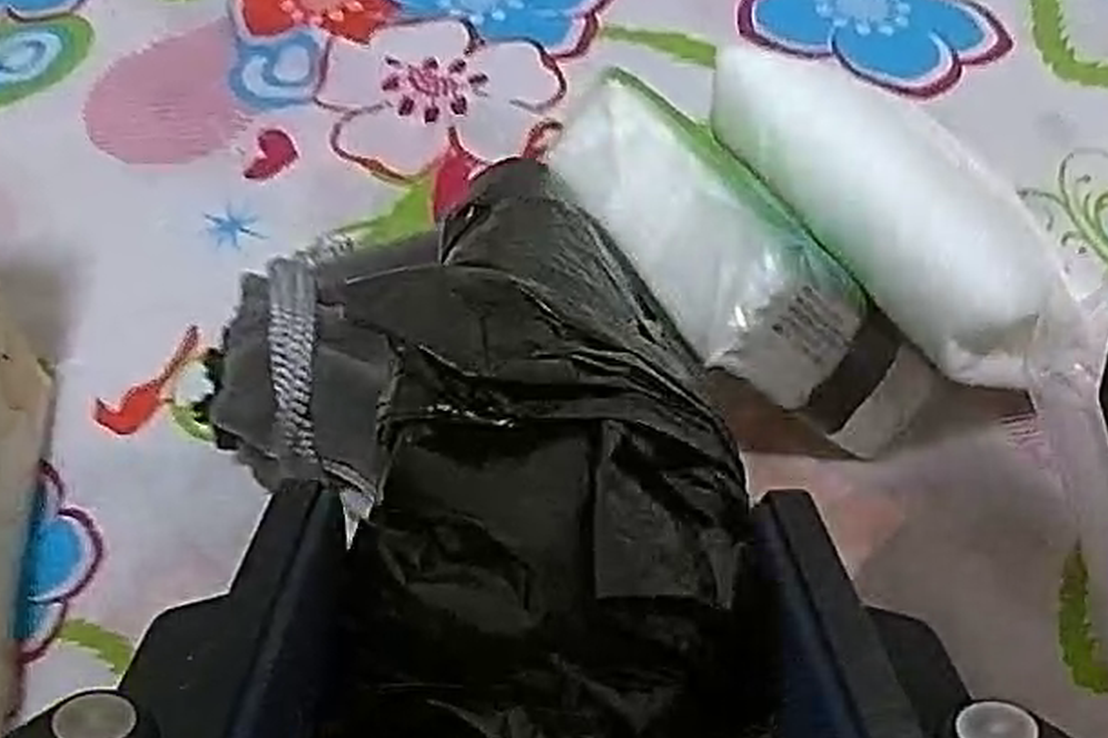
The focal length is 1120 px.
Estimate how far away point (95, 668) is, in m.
0.18
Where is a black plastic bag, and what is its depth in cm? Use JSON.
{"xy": [556, 637], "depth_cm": 10.0}
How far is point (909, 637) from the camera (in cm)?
8.9
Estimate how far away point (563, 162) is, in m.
0.18
